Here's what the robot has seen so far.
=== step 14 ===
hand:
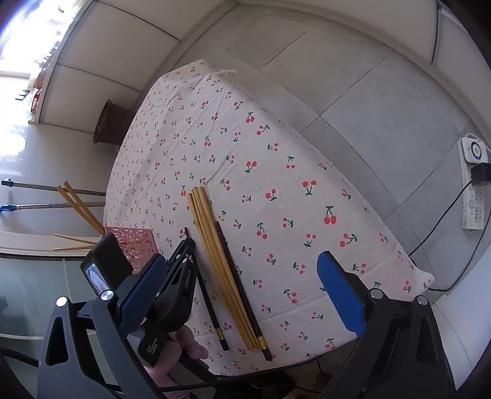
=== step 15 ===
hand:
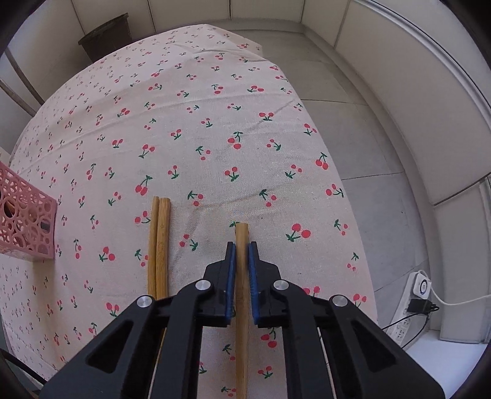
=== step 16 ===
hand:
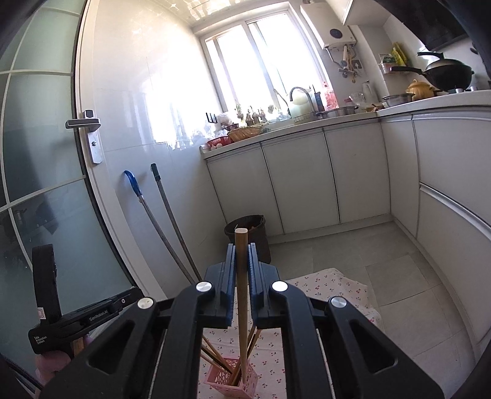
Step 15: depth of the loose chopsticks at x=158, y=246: 12.1 centimeters
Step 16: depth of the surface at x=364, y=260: 87.3 centimeters
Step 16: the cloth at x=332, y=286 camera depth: 50.1 centimeters
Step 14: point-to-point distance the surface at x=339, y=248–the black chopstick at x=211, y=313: 19.3 centimeters
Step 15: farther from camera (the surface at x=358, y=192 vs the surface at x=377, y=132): The surface at x=377, y=132
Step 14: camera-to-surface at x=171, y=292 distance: 15.1 centimeters
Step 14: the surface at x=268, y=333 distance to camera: 18.8 centimeters
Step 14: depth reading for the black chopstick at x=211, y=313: 23.6 centimeters
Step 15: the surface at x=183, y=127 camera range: 15.9 centimeters
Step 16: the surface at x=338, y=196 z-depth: 111.4 centimeters
